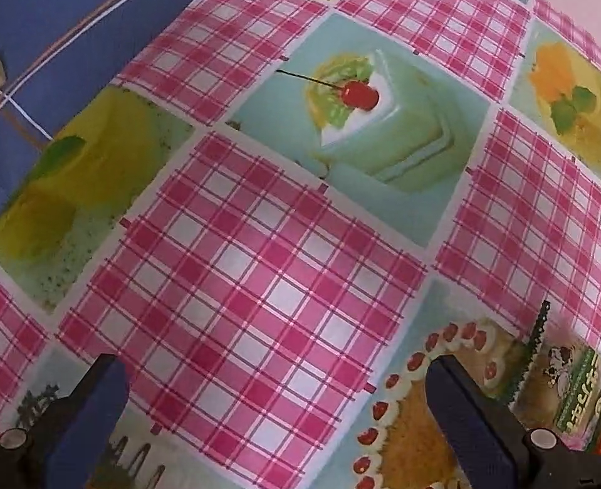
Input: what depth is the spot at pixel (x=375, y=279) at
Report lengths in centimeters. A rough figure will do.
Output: 17
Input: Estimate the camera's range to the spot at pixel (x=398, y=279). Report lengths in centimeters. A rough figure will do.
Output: 17
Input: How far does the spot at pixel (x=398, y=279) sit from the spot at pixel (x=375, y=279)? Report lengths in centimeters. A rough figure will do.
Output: 1
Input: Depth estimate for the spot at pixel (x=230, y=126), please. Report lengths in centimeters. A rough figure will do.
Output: 18
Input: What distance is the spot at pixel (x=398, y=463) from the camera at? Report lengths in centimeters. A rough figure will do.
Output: 14
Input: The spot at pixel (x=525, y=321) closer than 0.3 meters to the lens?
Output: yes
